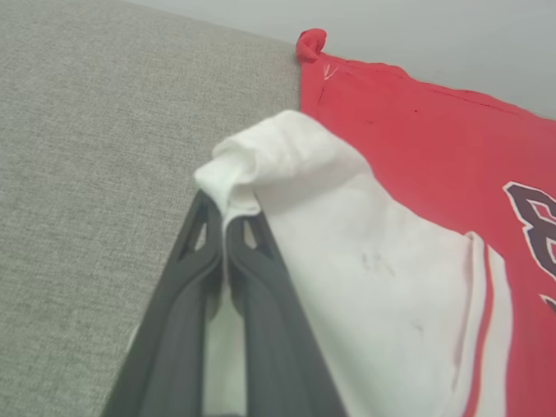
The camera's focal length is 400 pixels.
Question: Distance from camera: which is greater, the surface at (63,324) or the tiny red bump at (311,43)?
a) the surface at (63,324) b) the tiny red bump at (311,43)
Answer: b)

